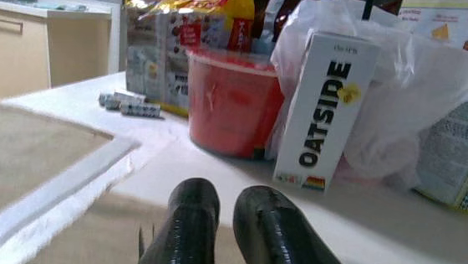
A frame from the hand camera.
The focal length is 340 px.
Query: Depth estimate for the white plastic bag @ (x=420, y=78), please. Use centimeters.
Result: 22.2cm
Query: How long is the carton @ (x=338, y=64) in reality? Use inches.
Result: 4.5in
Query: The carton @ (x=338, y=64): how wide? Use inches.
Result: 1.8in
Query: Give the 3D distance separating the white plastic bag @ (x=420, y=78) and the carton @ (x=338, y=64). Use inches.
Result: 2.1in
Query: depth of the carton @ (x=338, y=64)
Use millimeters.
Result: 228mm
